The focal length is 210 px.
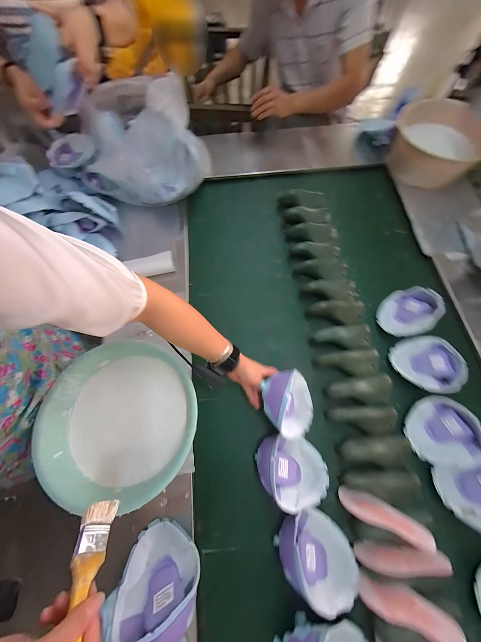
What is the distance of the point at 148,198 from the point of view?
673 mm

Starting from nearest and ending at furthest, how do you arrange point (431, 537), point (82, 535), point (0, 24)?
point (82, 535), point (431, 537), point (0, 24)

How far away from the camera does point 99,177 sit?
2.181 feet

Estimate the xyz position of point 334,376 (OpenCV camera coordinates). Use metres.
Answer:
(0.258, 0.151, 0.573)

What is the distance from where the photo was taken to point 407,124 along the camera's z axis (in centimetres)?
76.4

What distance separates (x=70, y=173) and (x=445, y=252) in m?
1.192

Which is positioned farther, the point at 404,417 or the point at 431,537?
the point at 404,417

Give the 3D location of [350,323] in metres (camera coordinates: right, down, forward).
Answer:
(0.307, 0.007, 0.585)

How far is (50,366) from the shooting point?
441 millimetres

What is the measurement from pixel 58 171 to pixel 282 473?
1.043 m

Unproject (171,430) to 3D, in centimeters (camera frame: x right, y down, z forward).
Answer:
(-15.7, 24.6, 47.3)

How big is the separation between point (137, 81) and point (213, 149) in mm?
297

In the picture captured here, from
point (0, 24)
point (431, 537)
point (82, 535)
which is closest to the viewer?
point (82, 535)

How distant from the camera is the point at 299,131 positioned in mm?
852

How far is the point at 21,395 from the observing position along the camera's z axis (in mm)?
376

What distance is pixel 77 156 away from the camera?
646 millimetres

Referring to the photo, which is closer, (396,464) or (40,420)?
(40,420)

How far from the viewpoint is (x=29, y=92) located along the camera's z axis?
20.11 inches

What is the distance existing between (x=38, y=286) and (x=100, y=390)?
1.324 ft

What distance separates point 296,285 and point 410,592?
699 mm

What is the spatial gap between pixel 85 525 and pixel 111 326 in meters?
0.250

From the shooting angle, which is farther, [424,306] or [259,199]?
[259,199]

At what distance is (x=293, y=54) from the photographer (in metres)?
0.777
